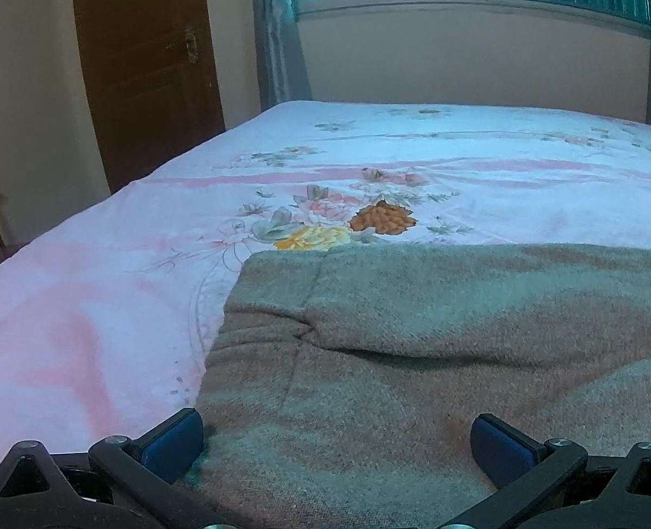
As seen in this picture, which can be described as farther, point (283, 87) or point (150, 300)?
point (283, 87)

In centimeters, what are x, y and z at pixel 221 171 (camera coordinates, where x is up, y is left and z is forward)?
(13.5, 14.8, 56.1)

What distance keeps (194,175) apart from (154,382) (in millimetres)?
431

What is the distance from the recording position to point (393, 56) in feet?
4.962

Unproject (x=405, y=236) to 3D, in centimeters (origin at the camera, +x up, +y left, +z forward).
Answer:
(2.3, -6.4, 32.3)

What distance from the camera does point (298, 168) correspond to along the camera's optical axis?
0.530m

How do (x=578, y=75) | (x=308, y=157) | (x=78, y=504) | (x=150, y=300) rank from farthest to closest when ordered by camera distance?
1. (x=578, y=75)
2. (x=308, y=157)
3. (x=150, y=300)
4. (x=78, y=504)

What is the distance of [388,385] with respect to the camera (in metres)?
0.150

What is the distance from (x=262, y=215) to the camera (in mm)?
392

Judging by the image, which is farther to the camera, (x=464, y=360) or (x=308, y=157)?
(x=308, y=157)

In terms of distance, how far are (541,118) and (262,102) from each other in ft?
3.737

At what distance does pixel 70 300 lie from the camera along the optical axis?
0.904 feet

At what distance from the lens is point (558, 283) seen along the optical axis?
184mm

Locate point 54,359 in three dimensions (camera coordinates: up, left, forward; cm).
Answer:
(-5.4, 17.2, 21.1)

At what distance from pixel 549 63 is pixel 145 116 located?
74.51 inches

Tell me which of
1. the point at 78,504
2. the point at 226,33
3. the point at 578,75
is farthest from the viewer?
the point at 226,33

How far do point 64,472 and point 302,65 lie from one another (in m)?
1.760

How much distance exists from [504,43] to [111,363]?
68.46 inches

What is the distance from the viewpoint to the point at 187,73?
171.9 centimetres

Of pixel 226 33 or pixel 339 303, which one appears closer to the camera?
pixel 339 303

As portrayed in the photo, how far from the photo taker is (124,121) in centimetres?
191.0

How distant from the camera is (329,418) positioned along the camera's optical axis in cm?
13.7

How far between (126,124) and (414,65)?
1.468 metres
